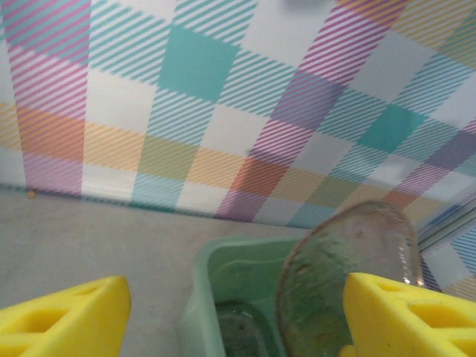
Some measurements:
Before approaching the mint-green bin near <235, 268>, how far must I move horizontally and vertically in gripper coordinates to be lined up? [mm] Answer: right: 2 mm / down: 213 mm
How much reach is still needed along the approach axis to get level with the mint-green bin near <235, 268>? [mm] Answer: 239 mm
